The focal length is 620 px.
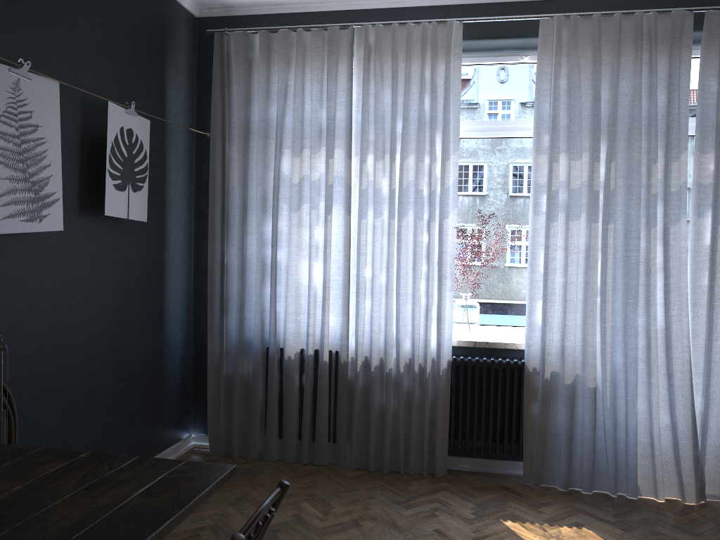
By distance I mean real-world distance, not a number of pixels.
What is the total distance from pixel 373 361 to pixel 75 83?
223 centimetres

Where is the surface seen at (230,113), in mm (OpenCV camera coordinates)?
(-843, -1088, 4075)

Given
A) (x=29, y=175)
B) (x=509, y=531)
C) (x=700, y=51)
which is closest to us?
(x=29, y=175)

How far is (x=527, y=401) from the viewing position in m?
3.75

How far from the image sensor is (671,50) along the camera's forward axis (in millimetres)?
3495

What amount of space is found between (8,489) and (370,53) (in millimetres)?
3122

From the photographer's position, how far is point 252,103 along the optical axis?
4046 mm

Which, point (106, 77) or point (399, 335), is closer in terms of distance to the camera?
point (106, 77)

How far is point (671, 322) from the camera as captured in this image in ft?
11.5

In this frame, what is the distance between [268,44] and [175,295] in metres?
1.73

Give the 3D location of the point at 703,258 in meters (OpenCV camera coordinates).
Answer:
(1.94, -0.12, 3.53)

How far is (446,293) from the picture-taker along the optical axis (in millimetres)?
3787

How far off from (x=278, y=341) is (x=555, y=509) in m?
1.93

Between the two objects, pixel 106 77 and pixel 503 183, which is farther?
pixel 503 183

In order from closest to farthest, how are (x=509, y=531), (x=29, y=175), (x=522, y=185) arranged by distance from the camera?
1. (x=29, y=175)
2. (x=509, y=531)
3. (x=522, y=185)

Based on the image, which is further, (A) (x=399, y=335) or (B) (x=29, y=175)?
(A) (x=399, y=335)

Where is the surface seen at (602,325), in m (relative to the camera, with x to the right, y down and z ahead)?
(1.40, 0.27, 3.60)

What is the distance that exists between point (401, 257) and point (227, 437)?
66.1 inches

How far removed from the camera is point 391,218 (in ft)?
12.5

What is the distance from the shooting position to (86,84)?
3099mm

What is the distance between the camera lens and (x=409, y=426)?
389cm

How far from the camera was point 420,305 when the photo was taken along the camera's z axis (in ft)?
12.5

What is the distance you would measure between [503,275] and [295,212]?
1.43m
